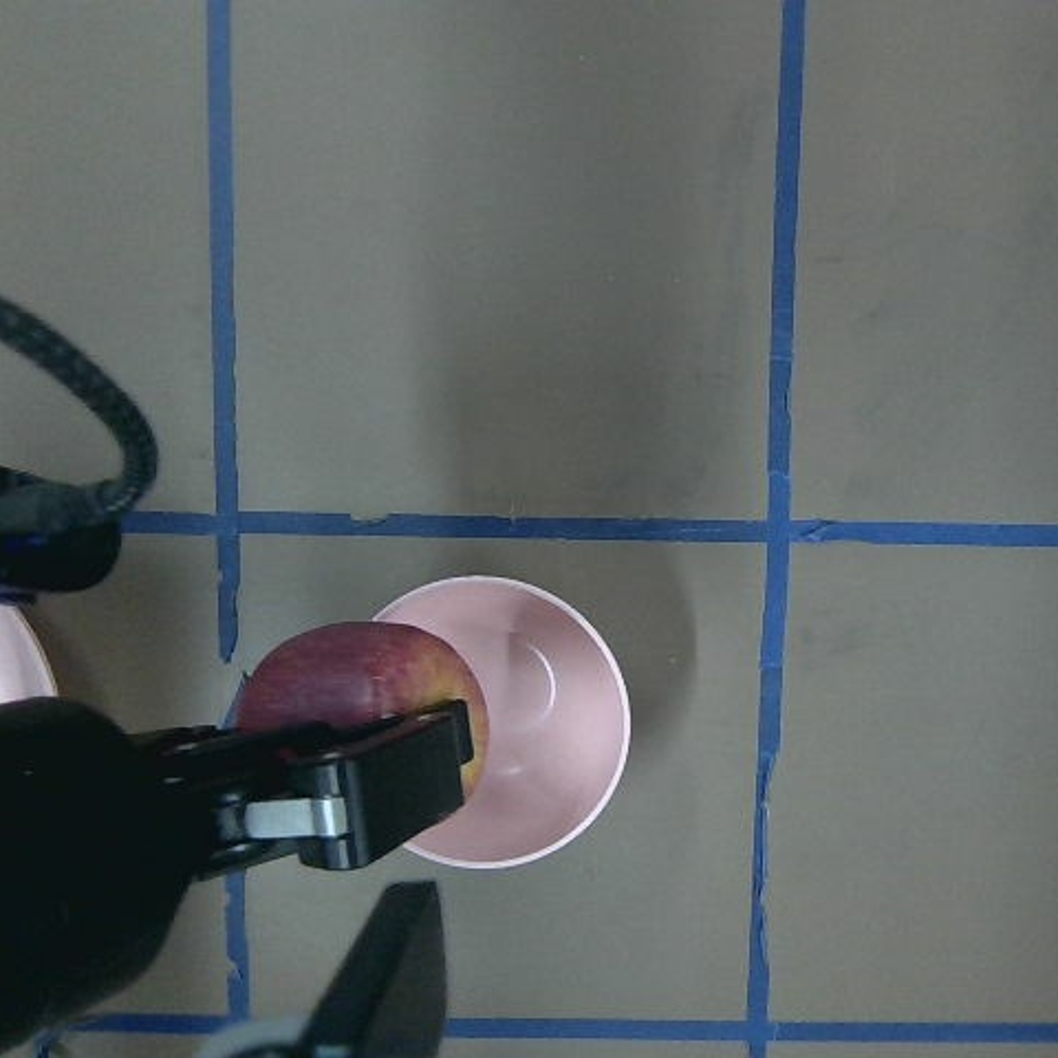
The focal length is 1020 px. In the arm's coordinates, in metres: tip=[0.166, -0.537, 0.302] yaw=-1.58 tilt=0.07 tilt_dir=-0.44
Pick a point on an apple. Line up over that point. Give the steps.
Apple: pixel (347, 673)
Spot straight below the gripper: (687, 631)
Offset right in the picture ≈ -0.113 m
Offset up in the picture ≈ 0.008 m (measured in the arm's xy plane; from this camera angle, the point appears below the landing spot)
Picture right, in the arm's axes = (cos(yaw), sin(yaw)) = (cos(-1.58), sin(-1.58)) = (-0.009, -1.000)
Picture up, in the arm's axes = (-sin(yaw), cos(yaw)) = (1.000, -0.009)
Move = offset right · picture right + offset up · picture up = -0.113 · (-0.009, -1.000) + 0.008 · (1.000, -0.009) = (0.009, 0.113) m
Goal = tip + move = (0.166, -0.537) + (0.009, 0.113) = (0.175, -0.424) m
Length of the move = √(0.009² + 0.113²) = 0.113 m
Already lined up (within 0.02 m)? 0.113 ≥ 0.02, so no
